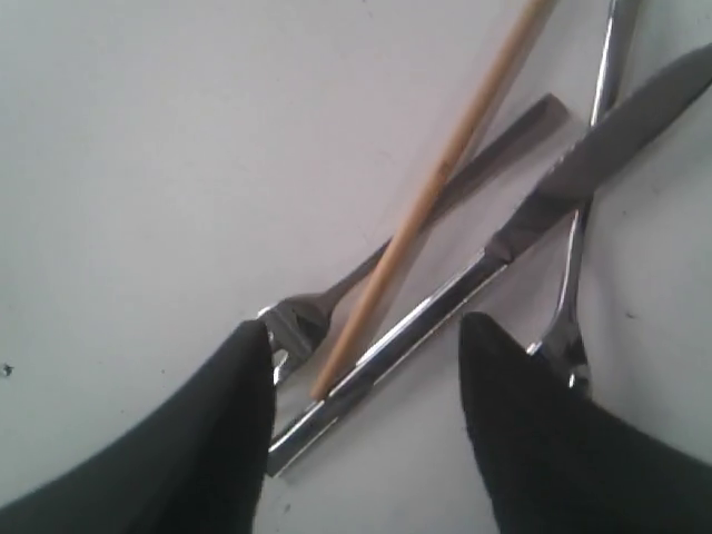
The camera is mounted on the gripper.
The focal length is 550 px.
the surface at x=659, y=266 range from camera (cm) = 19.0
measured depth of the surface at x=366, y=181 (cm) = 20.2
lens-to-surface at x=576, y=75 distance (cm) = 20.2
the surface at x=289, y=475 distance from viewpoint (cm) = 19.0
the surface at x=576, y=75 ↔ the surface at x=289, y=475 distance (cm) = 17.5
